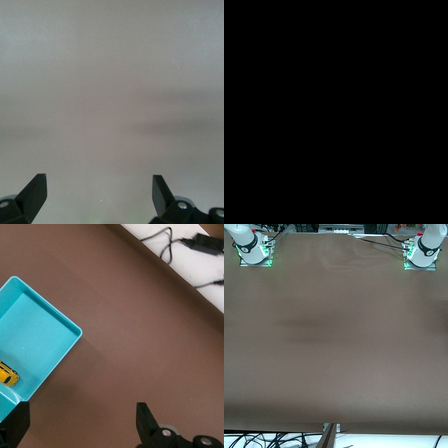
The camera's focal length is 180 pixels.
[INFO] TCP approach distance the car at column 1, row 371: 34 cm
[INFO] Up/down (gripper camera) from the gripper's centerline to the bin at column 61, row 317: up
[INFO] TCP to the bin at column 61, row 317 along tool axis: 37 cm
